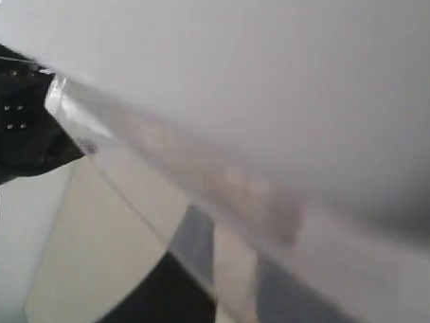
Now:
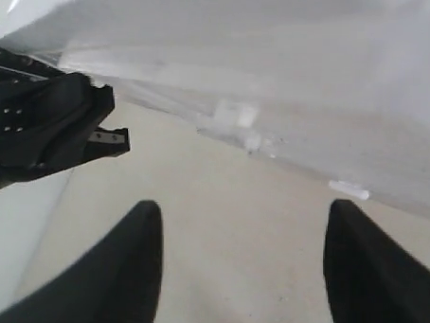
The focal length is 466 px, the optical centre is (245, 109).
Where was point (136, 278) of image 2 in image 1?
on the gripper
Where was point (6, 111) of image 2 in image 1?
[6, 108]
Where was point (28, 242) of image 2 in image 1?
[49, 210]
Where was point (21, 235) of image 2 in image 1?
[41, 205]
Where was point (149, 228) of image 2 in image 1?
on the gripper
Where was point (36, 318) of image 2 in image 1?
on the gripper
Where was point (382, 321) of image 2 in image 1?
on the gripper
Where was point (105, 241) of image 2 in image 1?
on the gripper
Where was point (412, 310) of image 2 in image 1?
on the gripper
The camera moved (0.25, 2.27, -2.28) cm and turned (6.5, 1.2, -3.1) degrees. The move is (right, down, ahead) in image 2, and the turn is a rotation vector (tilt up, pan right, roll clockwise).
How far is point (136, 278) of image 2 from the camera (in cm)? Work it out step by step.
In image 1: it moves with the camera, so can't triangulate
Depth by eye ≈ 10.1 cm
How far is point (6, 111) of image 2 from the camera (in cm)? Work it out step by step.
In image 1: (6, 108)
Lens distortion: small
Without the rotation = (6, 108) rotated by (-6.5, -1.2, 3.1) degrees = (-9, 148)
Parallax in y = 148 - 111 = 37 px
Pixels from centre = 148 - 109 = 39 px
Depth = (focal length · move down - pixels from centre · move ahead) / parallax = (466 · 2.27 - 39 · (-2.28)) / 37 = (1057.82 - (-88.92)) / 37 = 1146.74 / 37 = 31.0 cm
